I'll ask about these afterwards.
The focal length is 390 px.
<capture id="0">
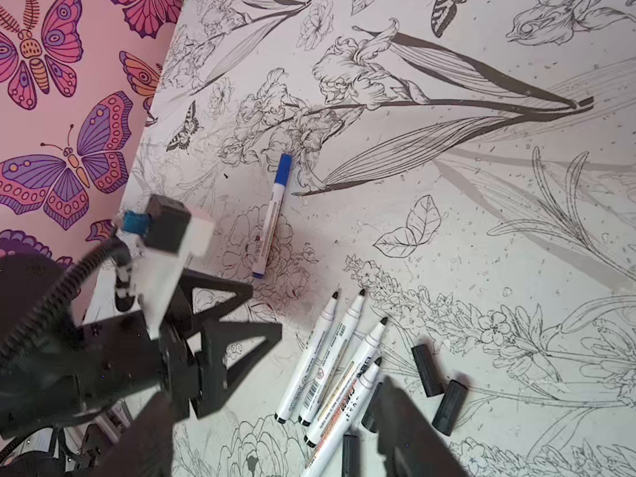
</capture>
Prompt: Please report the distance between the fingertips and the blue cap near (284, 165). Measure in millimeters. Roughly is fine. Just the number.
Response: 370

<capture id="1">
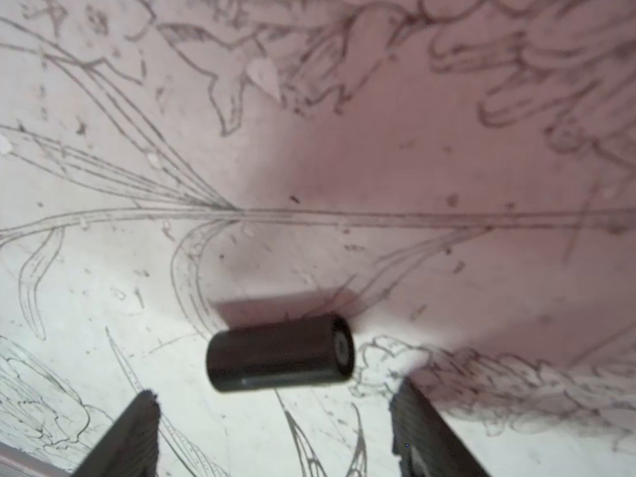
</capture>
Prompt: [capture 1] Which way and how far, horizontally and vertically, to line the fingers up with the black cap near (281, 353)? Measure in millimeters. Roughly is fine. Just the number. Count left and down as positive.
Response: [-2, -16]

